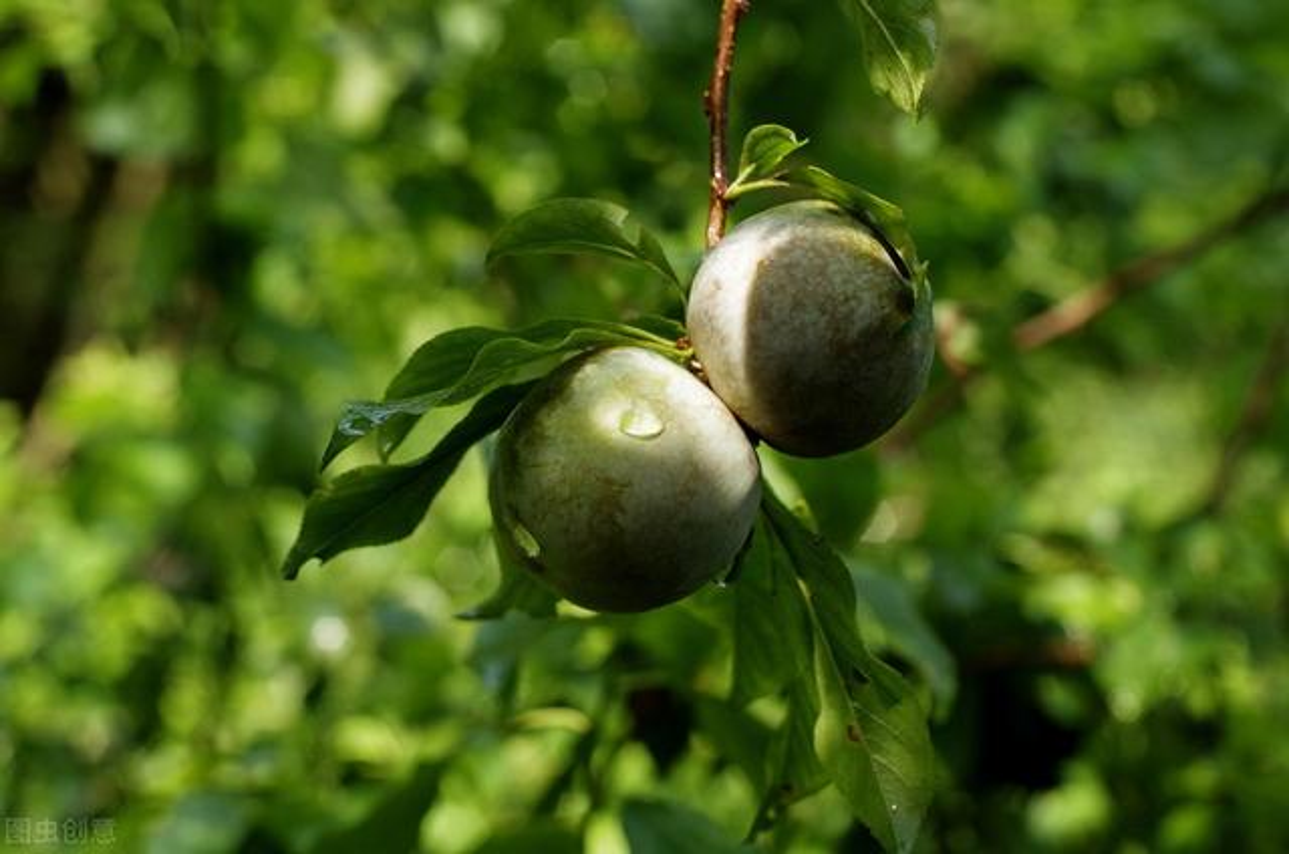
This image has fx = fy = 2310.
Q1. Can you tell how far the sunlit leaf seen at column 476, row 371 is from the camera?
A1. 0.40m.

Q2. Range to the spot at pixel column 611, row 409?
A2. 0.39m.

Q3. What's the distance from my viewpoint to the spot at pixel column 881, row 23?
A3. 0.42m.

